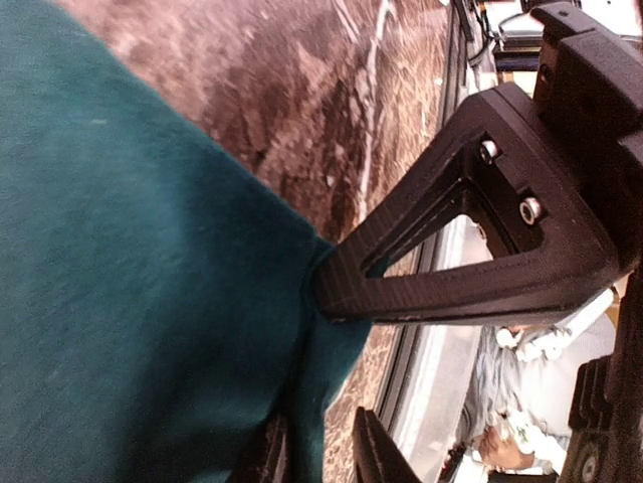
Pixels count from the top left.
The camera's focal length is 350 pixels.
Camera-to-spot at column 389, row 421 range?
A. 0.502 m
B. 0.312 m
C. 0.807 m
D. 0.194 m
D

Which one is less deep in the scene, the spot at column 224, row 135 or the spot at column 488, row 459?
A. the spot at column 224, row 135
B. the spot at column 488, row 459
A

From where this photo was taken, how far away is the spot at column 274, row 129?
A. 0.054 m
B. 0.087 m
B

